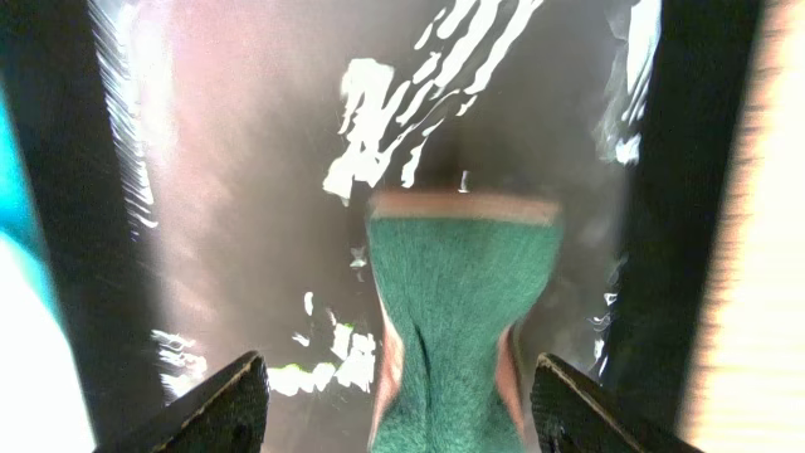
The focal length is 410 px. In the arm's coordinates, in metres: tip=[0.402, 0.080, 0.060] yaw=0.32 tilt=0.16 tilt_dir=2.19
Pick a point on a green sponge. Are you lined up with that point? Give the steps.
Green sponge: at (462, 268)
Going straight down, the gripper lands at: (403, 312)
Error right in the picture ≈ 0.016 m
Error up in the picture ≈ 0.015 m
Picture right, in the arm's axes = (cos(yaw), sin(yaw)) = (cos(0.32), sin(0.32)) = (0.949, 0.315)
Picture up, in the arm's axes = (-sin(yaw), cos(yaw)) = (-0.315, 0.949)
Move = error right * picture right + error up * picture up = 0.016 * (0.949, 0.315) + 0.015 * (-0.315, 0.949) = (0.010, 0.019) m
Target = tip + move = (0.402, 0.080) + (0.010, 0.019) = (0.412, 0.099) m
Length of the move = sqrt(0.010^2 + 0.019^2) = 0.021 m
Lined up (within 0.02 m)? 0.021 >= 0.02, so no
